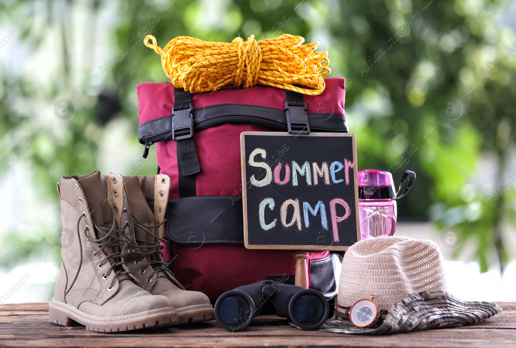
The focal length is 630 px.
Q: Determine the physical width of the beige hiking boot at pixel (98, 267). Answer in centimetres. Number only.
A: 10.7
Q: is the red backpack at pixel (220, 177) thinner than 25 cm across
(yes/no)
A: no
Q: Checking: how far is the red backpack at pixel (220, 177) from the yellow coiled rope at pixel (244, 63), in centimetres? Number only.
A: 19.7
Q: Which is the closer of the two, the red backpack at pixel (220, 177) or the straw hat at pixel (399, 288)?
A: straw hat
